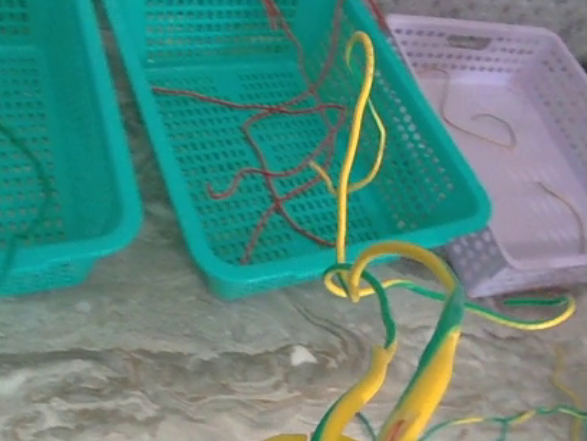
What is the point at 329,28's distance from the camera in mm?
621

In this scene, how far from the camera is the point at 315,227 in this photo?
543 mm

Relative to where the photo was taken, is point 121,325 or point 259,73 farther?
point 259,73

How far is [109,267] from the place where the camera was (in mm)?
466

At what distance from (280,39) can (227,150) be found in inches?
6.50

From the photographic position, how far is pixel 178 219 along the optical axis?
386 millimetres

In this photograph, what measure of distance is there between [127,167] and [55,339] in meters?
0.143

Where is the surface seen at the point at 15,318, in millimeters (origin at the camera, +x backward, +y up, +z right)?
(-421, -74, -210)

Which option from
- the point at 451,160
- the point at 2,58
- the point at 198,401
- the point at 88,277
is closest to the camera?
the point at 198,401

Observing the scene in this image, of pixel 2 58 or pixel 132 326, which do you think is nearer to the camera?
pixel 132 326

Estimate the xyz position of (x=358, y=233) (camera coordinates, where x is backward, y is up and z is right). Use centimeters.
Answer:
(-55.3, -1.3, 6.3)

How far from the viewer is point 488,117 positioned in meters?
0.719

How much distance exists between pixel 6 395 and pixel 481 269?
40.5 cm

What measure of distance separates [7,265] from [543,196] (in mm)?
571

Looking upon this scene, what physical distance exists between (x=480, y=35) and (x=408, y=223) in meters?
0.294

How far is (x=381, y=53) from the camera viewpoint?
1.855 feet

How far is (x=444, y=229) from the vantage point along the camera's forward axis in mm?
445

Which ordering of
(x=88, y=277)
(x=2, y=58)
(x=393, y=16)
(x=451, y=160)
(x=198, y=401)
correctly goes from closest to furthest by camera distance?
(x=198, y=401) → (x=88, y=277) → (x=451, y=160) → (x=2, y=58) → (x=393, y=16)

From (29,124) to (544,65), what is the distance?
2.029 ft

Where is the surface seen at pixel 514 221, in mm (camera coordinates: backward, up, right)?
(-623, -2, 245)

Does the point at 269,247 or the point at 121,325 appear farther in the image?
the point at 269,247

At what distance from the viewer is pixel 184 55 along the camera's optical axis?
2.026 ft

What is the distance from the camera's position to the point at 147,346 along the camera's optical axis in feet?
1.427
